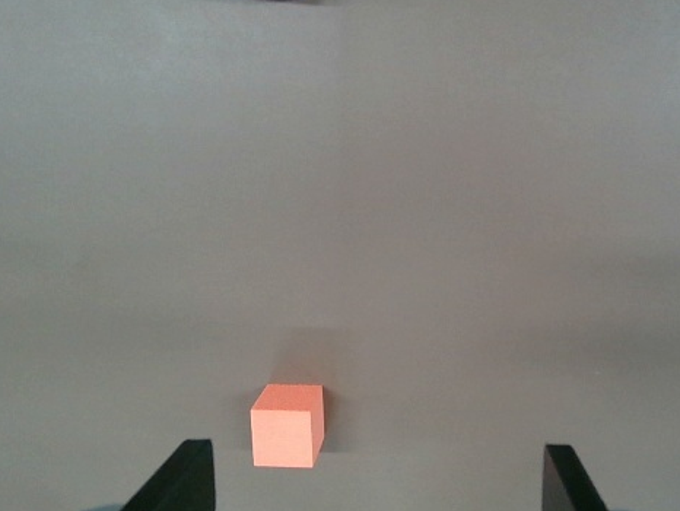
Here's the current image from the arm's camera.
Query: which side of the image does the orange block at (286,413) need to move toward to line up with the gripper?
Result: right
Query: Can you tell me whether moving the gripper 75 cm forward would bring its fingertips beyond the orange block at (286,413)? True or false?
Result: True
